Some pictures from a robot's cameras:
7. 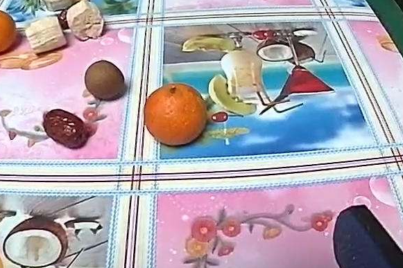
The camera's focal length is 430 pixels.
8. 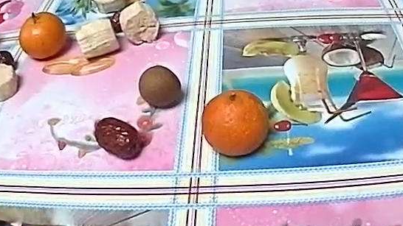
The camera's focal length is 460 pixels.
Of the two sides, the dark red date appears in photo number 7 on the left.
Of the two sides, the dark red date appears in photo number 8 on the left.
